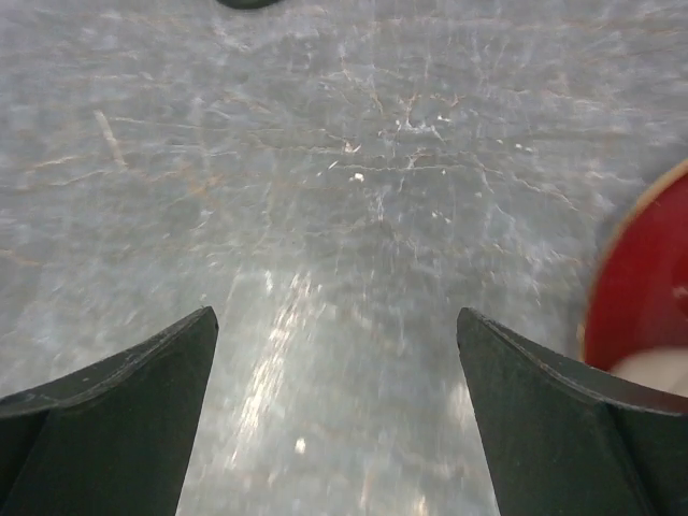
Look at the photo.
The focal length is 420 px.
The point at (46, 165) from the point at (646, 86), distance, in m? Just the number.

0.496

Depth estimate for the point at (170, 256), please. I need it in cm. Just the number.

34.6

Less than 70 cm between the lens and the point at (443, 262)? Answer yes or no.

yes

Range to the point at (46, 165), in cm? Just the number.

38.6

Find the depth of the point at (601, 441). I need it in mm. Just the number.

67

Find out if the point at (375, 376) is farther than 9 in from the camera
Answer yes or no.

yes

